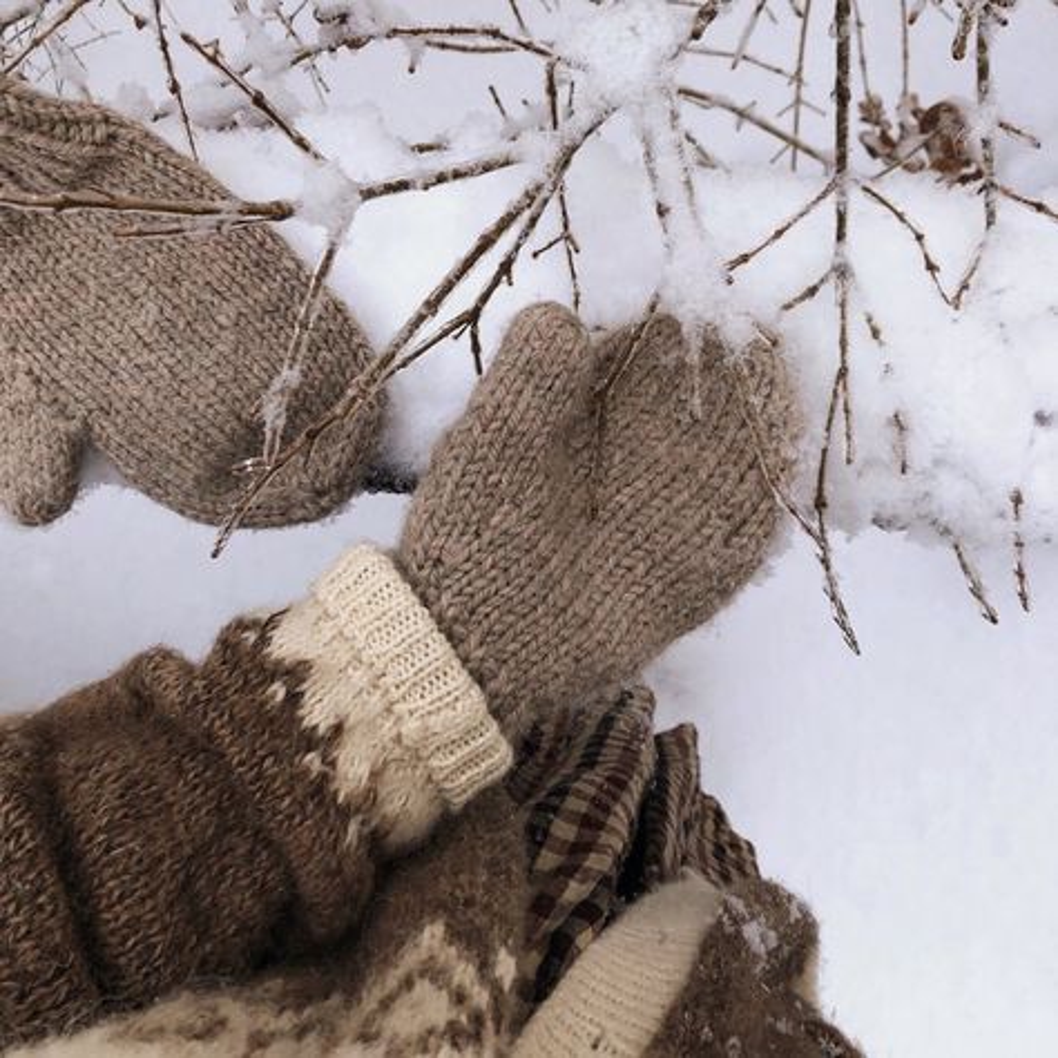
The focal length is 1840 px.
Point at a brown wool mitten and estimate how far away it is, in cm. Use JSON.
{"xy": [594, 505], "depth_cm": 76.1}
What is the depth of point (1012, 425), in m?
0.77
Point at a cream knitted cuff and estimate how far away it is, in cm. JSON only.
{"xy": [389, 701], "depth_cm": 72.3}
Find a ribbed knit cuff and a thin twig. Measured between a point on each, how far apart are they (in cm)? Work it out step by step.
Ribbed knit cuff: at (416, 675), depth ≈ 72.4 cm
Thin twig: at (422, 315), depth ≈ 59.9 cm
Difference in the image plane ≈ 12.7 cm
Depth difference = 72.4 - 59.9 = 12.5 cm
Straight-line distance = sqrt(difference in the image plane^2 + depth difference^2) = sqrt(12.7^2 + 12.5^2) = 17.8 cm
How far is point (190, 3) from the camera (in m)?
1.09
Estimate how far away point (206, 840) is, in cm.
70.6
